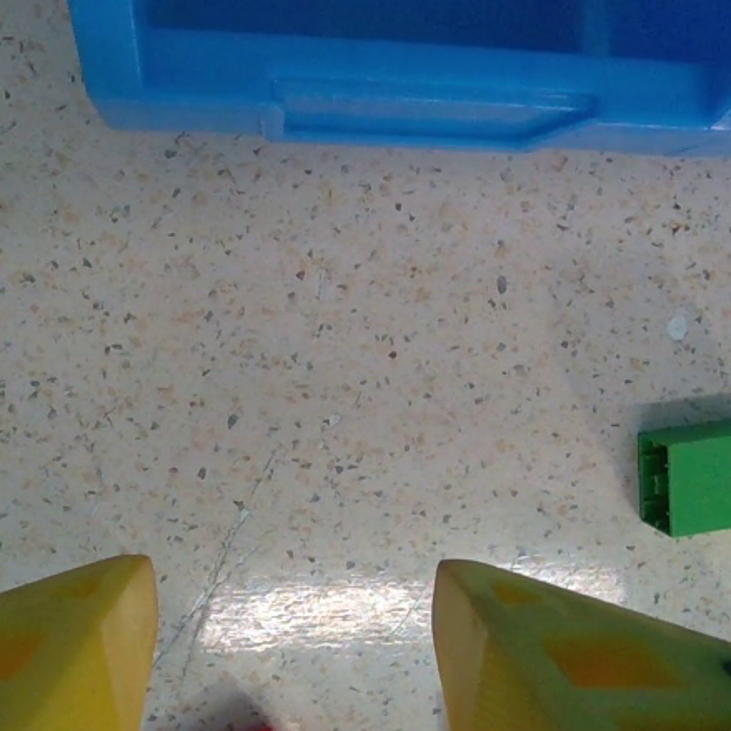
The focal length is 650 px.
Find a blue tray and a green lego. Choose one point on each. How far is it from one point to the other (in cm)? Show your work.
Blue tray: pixel (660, 22), depth ≈ 17.0 cm
Green lego: pixel (708, 473), depth ≈ 20.4 cm
Difference across the image ≈ 13.1 cm
Depth difference = 20.4 - 17.0 = 3.4 cm
Distance = √(difference across the image² + depth difference²) = √(13.1² + 3.4²) = 13.5 cm
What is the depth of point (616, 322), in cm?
21.1
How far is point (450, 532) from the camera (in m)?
0.213
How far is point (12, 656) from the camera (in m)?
0.070
